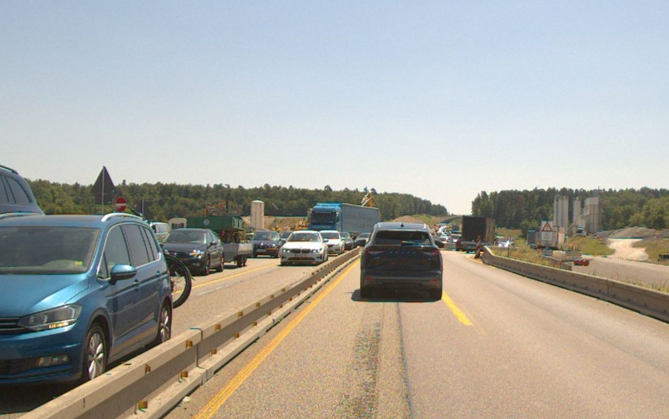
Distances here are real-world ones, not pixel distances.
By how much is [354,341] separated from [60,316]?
4826 millimetres

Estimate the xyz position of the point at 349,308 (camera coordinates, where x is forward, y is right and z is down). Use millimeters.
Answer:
(18208, 286, 1782)

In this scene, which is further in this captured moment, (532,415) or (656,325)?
(656,325)

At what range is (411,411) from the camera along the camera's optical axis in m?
8.00

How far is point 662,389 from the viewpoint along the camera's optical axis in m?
9.29

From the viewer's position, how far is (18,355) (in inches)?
353

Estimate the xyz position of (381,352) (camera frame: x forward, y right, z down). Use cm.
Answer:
(1181, 58, 168)

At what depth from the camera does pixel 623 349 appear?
12.7m

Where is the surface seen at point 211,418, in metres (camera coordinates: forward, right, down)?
(7.88, -0.99, 1.61)

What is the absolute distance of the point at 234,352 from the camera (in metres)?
11.2

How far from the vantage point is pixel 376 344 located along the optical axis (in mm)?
12633

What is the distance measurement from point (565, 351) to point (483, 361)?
166 cm

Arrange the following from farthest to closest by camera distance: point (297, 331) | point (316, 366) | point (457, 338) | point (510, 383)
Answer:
point (297, 331) > point (457, 338) > point (316, 366) > point (510, 383)

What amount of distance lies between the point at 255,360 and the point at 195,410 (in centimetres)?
302

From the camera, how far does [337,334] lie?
45.1 feet

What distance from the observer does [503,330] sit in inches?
577

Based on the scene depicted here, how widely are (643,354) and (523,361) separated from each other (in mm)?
1943

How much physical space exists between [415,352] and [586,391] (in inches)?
119

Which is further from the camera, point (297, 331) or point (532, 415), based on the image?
point (297, 331)

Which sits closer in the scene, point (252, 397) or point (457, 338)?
point (252, 397)

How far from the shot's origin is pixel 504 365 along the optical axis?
10.8 meters

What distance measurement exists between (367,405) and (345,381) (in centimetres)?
134

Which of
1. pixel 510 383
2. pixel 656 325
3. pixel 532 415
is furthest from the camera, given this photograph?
pixel 656 325
